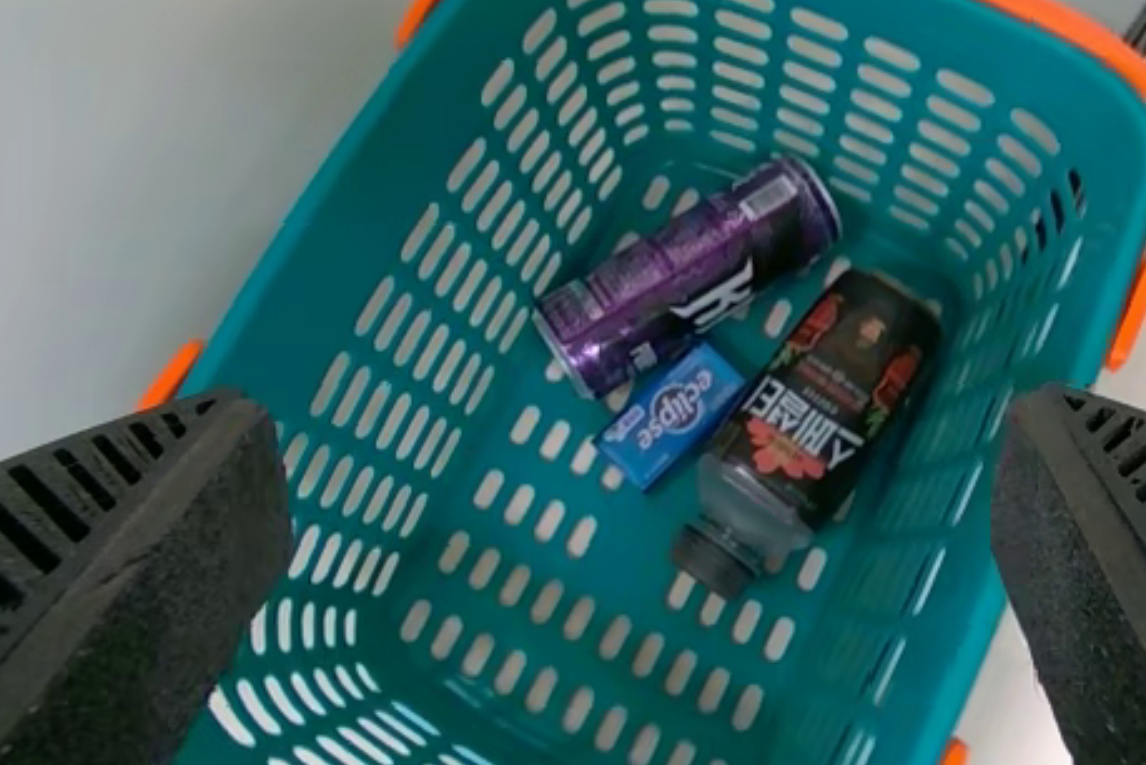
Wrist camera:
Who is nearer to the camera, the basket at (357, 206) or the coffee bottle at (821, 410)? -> Going with the basket.
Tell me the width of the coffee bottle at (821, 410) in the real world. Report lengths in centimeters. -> 6.1 centimeters or so.
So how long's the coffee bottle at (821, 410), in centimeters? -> Estimated 15.9 centimeters.
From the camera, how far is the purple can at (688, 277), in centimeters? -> Close to 46.5 centimeters.
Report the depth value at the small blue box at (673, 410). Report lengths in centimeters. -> 48.0 centimeters.
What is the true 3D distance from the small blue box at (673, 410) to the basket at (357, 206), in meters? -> Just about 0.193 meters.
